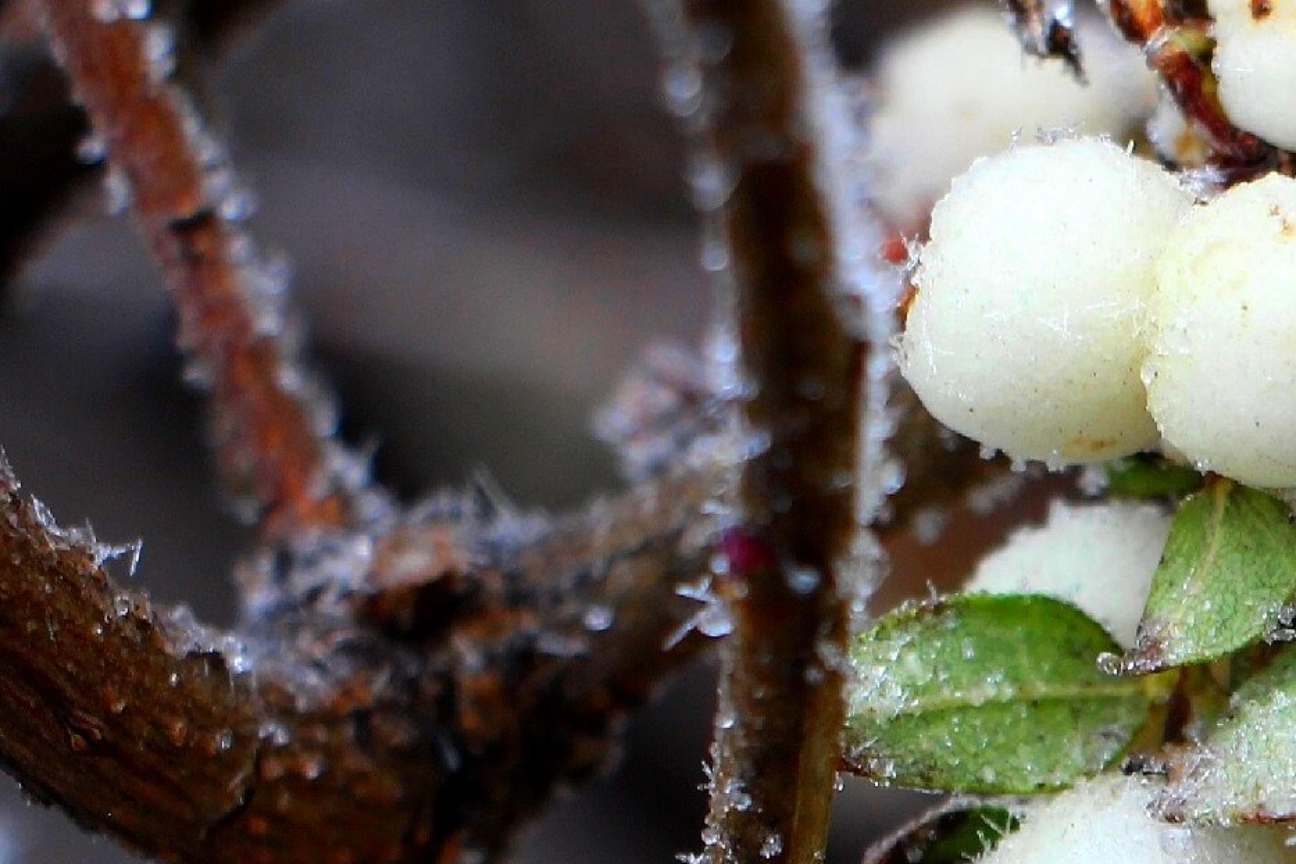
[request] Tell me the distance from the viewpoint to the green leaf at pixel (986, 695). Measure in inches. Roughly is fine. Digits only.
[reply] 4
